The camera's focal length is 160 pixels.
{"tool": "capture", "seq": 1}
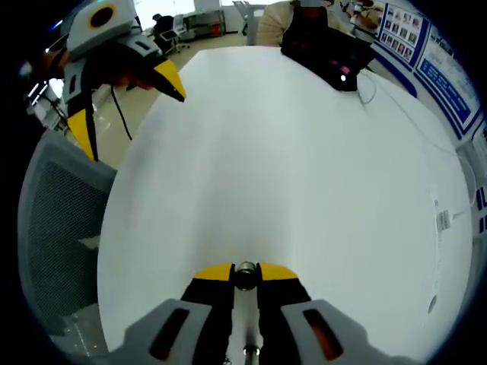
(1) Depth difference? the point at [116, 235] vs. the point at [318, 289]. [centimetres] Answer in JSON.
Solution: {"estimate_cm": 2.8}
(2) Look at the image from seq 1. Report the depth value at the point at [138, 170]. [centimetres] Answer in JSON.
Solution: {"estimate_cm": 19.0}
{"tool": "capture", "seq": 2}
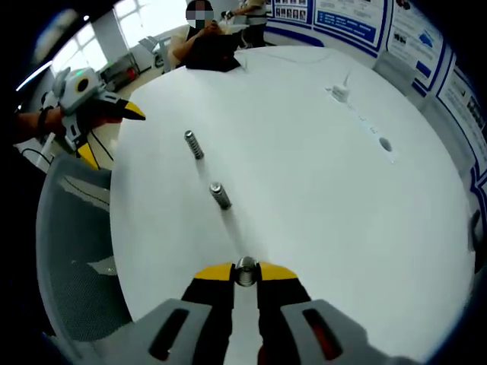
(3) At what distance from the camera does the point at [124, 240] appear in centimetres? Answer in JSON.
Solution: {"estimate_cm": 20.4}
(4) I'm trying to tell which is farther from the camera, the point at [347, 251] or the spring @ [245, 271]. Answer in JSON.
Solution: {"estimate": "point at [347, 251]"}
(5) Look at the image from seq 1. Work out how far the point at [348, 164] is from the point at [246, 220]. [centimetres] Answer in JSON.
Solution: {"estimate_cm": 15.0}
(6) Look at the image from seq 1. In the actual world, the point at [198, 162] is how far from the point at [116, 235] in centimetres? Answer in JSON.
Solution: {"estimate_cm": 15.3}
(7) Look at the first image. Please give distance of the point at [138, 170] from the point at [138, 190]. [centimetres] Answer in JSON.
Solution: {"estimate_cm": 3.3}
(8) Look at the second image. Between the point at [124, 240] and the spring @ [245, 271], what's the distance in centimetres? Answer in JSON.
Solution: {"estimate_cm": 23.2}
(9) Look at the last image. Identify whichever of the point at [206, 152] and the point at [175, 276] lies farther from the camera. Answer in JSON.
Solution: {"estimate": "point at [206, 152]"}
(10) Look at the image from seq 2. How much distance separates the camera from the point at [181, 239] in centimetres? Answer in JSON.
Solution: {"estimate_cm": 20.4}
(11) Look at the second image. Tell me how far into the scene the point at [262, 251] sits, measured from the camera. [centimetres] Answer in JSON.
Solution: {"estimate_cm": 19.1}
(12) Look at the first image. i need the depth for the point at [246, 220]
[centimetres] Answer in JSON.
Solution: {"estimate_cm": 15.8}
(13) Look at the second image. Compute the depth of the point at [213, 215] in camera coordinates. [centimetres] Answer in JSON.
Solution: {"estimate_cm": 21.6}
